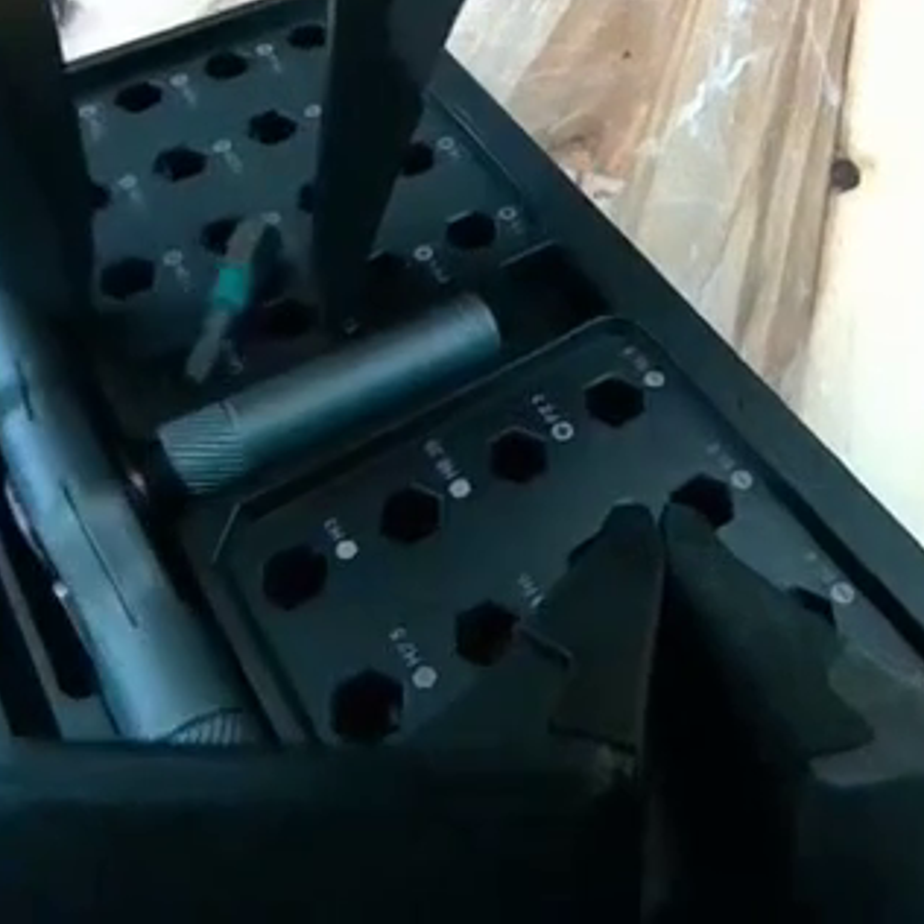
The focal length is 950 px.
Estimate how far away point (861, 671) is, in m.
0.069
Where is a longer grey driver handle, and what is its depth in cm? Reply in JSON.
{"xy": [54, 489], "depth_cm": 10.9}
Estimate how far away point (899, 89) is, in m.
0.208
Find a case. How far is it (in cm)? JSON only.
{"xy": [492, 498], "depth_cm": 11.4}
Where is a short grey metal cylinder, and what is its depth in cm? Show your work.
Pixel: (334, 390)
Opposite edges: (169, 465), (499, 324)
Apparent size = sqrt((499 - 169)**2 + (465 - 324)**2) = 359 px
Real size ~ 4.4 cm
Depth = focal length * real size / apparent size = 950 * 4.4 / 359 = 11.6 cm
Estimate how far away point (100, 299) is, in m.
0.129
